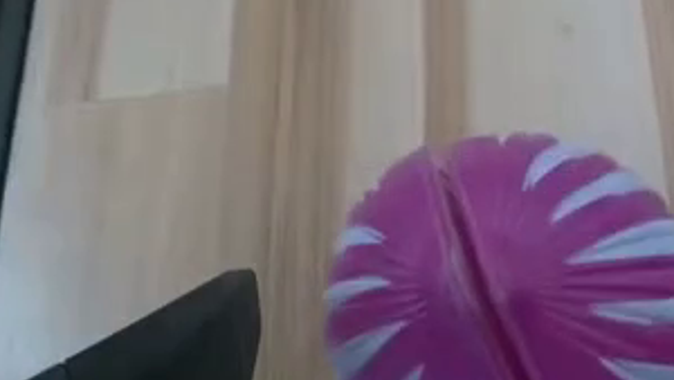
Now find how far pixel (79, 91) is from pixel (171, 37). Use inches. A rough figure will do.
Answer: 1 inch
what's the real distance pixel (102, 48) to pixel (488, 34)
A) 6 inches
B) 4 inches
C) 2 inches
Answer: B
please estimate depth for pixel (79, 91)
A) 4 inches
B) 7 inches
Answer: B
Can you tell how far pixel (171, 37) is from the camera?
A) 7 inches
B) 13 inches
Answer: A
